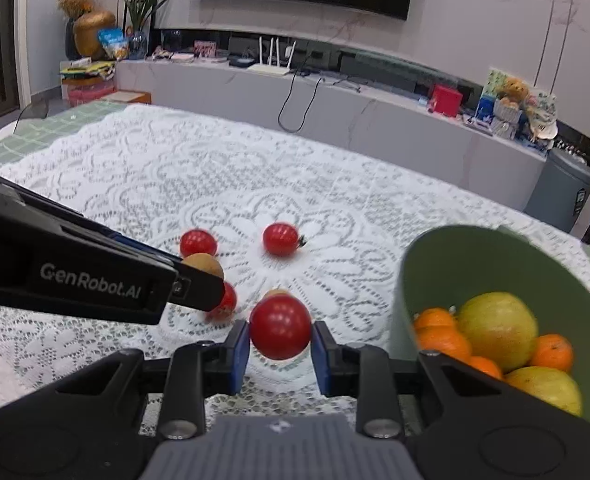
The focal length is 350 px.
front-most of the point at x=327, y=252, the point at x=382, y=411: point at x=382, y=411
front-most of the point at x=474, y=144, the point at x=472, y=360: point at x=472, y=360
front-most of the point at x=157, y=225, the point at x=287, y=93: point at x=157, y=225
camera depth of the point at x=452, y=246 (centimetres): 24.7
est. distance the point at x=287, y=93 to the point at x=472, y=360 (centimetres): 154.8
